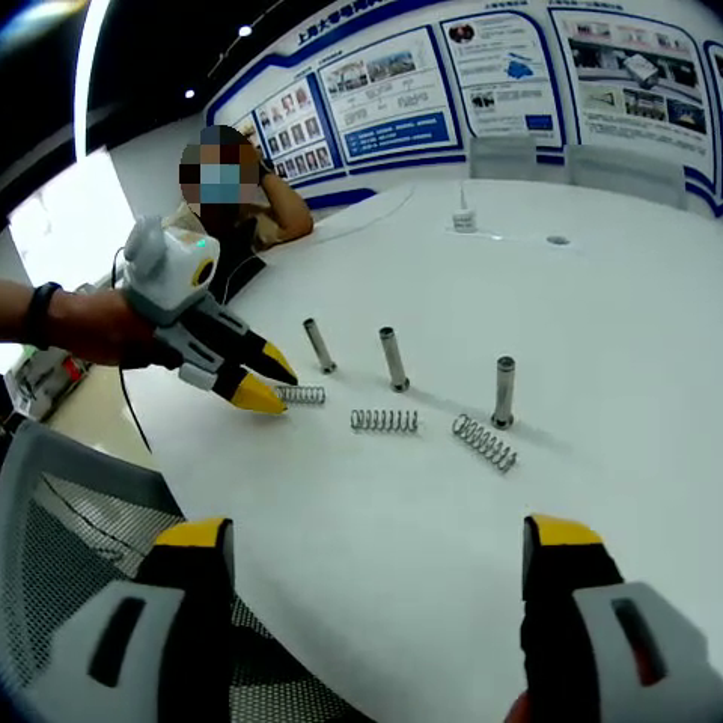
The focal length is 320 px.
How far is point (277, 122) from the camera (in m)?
2.522
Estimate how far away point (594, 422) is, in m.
0.195
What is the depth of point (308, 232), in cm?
77.9
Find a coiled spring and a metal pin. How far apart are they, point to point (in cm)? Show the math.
Coiled spring: pixel (365, 420), depth ≈ 24.6 cm
Metal pin: pixel (398, 377), depth ≈ 26.2 cm
Offset in the image plane ≈ 4.3 cm
Depth offset = 26.2 - 24.6 = 1.6 cm
Straight-line distance = √(offset in the image plane² + depth offset²) = √(4.3² + 1.6²) = 4.6 cm
